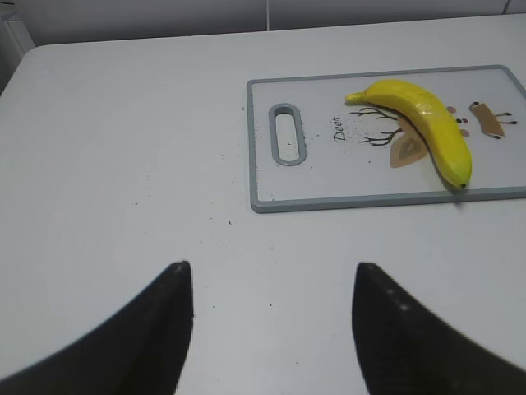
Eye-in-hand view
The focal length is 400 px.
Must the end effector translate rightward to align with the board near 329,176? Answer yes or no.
Yes
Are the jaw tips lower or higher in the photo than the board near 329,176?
Lower
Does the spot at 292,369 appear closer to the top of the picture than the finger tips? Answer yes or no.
No
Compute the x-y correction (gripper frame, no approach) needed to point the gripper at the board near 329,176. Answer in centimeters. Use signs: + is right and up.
[6.6, -7.3]
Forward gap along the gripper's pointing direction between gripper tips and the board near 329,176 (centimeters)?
31.5
